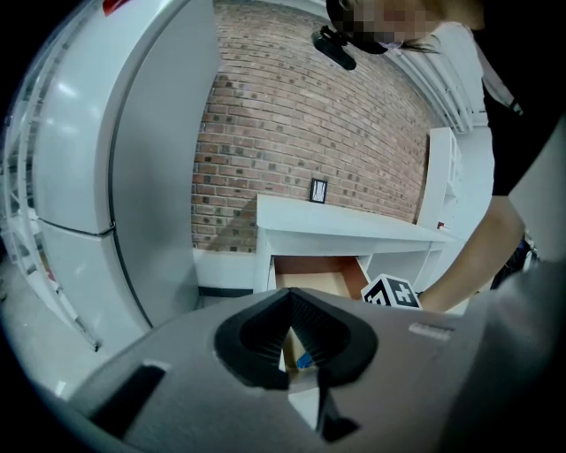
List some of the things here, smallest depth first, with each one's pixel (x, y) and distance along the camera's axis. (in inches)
black and white marker cube: [386, 289]; 5.8 in
small black framed sign: [318, 188]; 32.8 in

